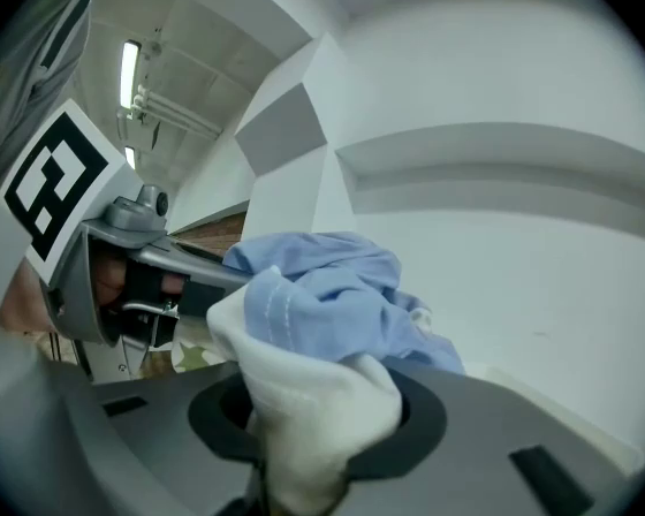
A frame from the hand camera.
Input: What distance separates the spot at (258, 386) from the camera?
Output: 0.064 m.
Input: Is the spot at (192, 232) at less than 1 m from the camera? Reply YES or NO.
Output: NO.
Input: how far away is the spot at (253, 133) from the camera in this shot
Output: 0.566 m.
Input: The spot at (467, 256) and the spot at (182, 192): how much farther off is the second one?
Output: 2.567 m.
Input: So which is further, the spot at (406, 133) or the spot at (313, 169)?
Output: The spot at (313, 169).
